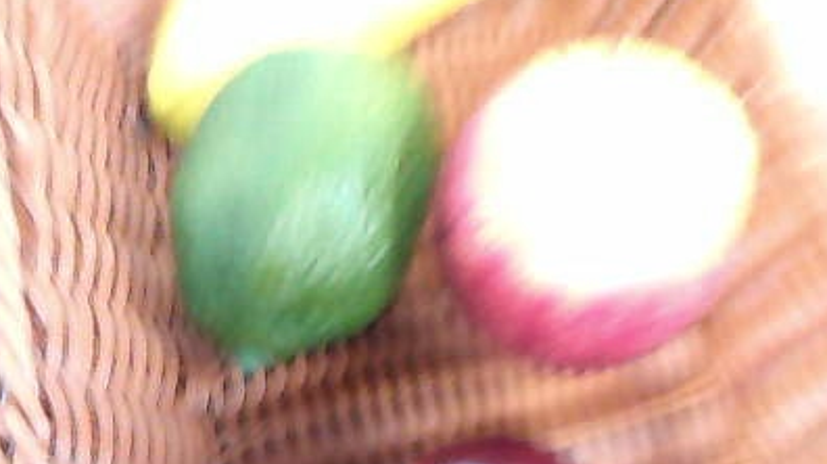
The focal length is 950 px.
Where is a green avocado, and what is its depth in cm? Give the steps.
Location: (310, 159)
Edge pixels: (304, 51), (304, 348)
Size in pixels = 348 - 51 = 297 px
True size ≈ 6.8 cm
Depth = focal length · true size / size in pixels = 950 · 6.8 / 297 = 21.8 cm
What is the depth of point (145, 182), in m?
0.249
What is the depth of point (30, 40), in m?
0.226
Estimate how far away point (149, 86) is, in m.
0.248
